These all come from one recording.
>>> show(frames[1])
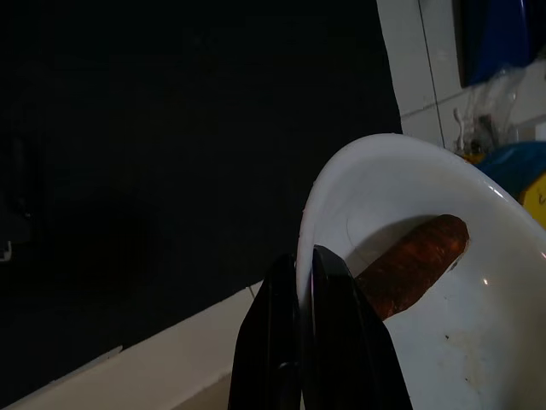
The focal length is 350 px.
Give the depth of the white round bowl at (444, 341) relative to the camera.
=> 15.4 cm
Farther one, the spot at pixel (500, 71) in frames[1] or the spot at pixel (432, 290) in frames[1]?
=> The spot at pixel (500, 71) in frames[1]
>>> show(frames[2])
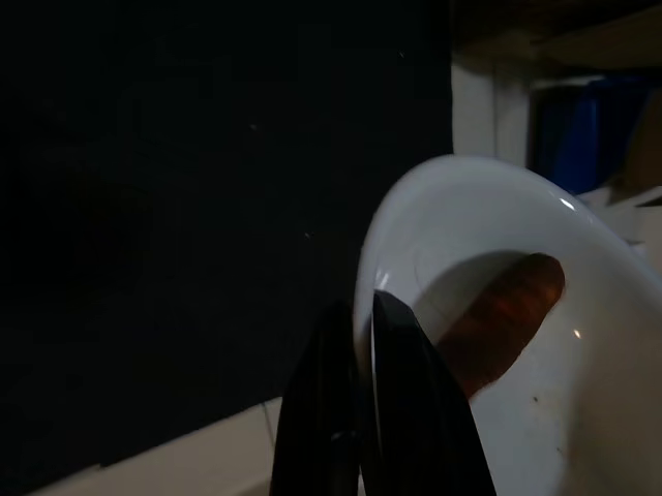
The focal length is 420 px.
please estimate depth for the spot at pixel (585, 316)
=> 17.3 cm
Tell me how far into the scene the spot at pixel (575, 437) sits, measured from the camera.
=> 15.6 cm
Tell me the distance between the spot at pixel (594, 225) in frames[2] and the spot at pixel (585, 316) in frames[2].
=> 3.8 cm
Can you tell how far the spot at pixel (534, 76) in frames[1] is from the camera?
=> 104.6 cm
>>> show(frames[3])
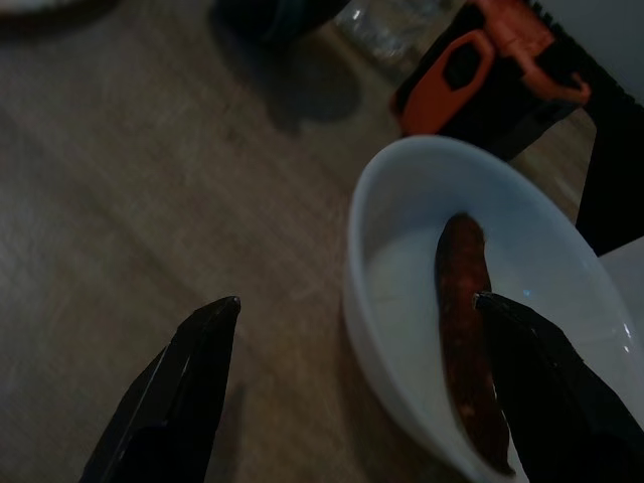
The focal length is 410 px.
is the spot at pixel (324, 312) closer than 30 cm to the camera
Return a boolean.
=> True
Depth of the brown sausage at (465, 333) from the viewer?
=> 17.5 cm
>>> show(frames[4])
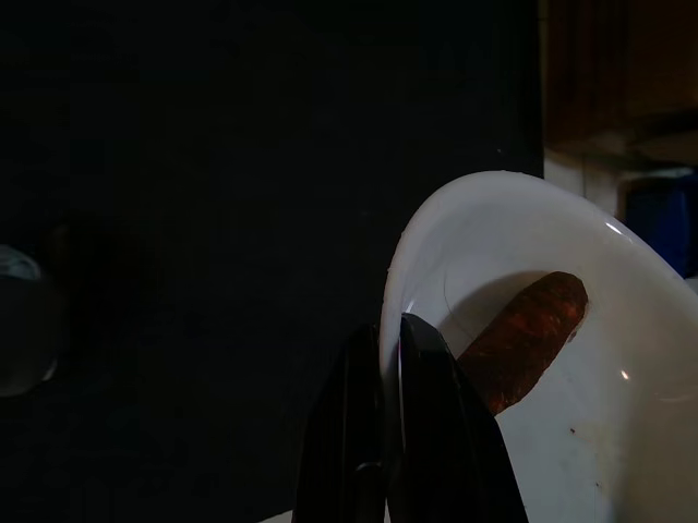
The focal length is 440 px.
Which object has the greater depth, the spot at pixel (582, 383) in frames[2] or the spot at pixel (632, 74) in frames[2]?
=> The spot at pixel (632, 74) in frames[2]
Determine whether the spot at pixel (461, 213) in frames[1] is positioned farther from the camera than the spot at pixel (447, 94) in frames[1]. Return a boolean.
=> False
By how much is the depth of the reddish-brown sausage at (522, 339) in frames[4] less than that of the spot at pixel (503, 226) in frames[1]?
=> 2.9 cm
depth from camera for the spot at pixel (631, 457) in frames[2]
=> 14.7 cm
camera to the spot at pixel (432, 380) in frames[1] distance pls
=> 14.2 cm
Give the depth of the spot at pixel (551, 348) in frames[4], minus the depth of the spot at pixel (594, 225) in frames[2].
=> -2.5 cm
